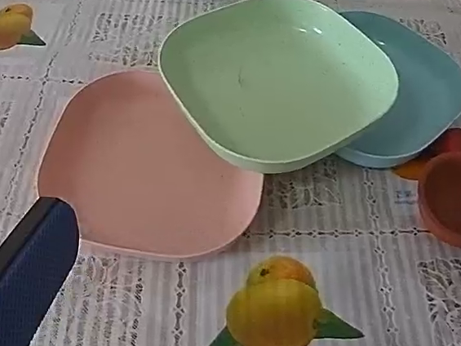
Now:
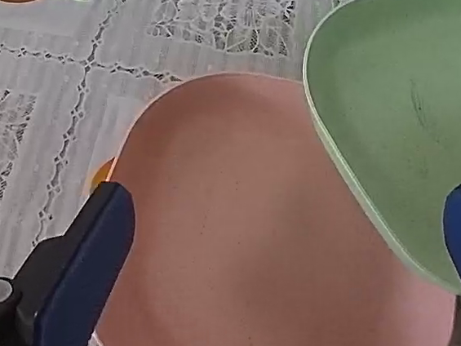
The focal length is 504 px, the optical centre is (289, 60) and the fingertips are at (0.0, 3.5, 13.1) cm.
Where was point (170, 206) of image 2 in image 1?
[91, 151]
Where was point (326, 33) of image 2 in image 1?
[175, 40]
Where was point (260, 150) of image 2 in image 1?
[146, 116]
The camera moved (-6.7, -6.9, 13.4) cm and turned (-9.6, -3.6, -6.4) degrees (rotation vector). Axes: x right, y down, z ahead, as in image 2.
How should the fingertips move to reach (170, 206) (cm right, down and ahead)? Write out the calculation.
Same point in image 1: (91, 151)
Lens distortion: significant, but it mostly cancels in the depth
Without the rotation = (91, 151) rotated by (9.6, 3.6, 6.4) degrees = (125, 45)
Disparity in y = 45 − 206 = -161 px
Pixels from centre = 45 − 60 = -15 px
Depth = (focal length × move down − pixels from centre × move ahead) / disparity = (504 × (-6.9) − (-15) × 13.4) / (-161) = (-3477.6 − (-201)) / (-161) = -3276.6 / (-161) = 20.4 cm
Right of the camera ≈ -5.0 cm
Down from the camera ≈ 6.2 cm
Offset = (right, down, depth) − fingertips = (-5.0, 6.2, 20.4) − (0.0, 3.5, 13.1) = (-5.0, 2.7, 7.3) cm
Between the fingers? no
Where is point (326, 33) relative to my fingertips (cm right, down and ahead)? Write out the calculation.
Same point in image 1: (175, 40)
Lens distortion: small
Without the rotation = (175, 40) rotated by (9.6, 3.6, 6.4) degrees = (213, -56)
Disparity in x = 213 − 326 = -113 px
Pixels from centre = 213 − 289 = -76 px
Depth = (focal length × move right − pixels from centre × move ahead) / disparity = (504 × (-6.7) − (-76) × 13.4) / (-113) = (-3376.8 − (-1018.4)) / (-113) = -2358.4 / (-113) = 20.9 cm
Right of the camera = (x − centre x) × depth / focal length = (326 − 289) × 20.9 / 504 = 1.5 cm
Down from the camera = (y − centre y) × depth / focal length = (33 − 60) × 20.9 / 504 = -1.1 cm
Offset = (right, down, depth) − fingertips = (1.5, -1.1, 20.9) − (0.0, 3.5, 13.1) = (1.5, -4.6, 7.8) cm
Between the fingers? no
